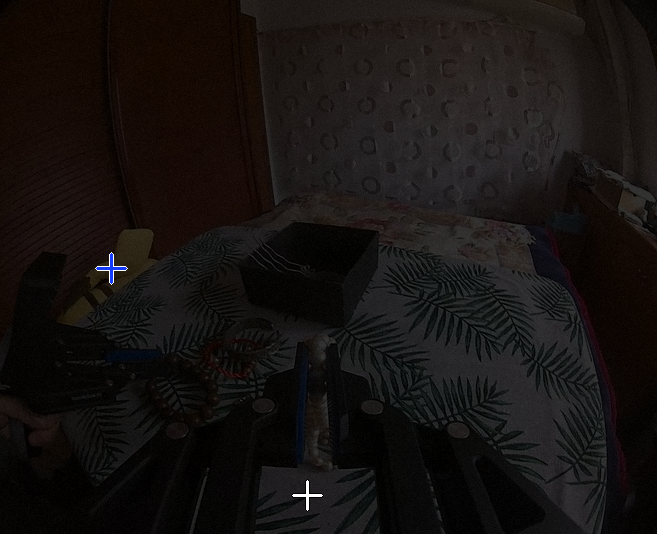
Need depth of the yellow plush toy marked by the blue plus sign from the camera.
about 55.4 centimeters
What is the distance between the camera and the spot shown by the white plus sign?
about 13.9 centimeters
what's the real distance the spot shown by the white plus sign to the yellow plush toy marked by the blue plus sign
about 70.4 centimeters
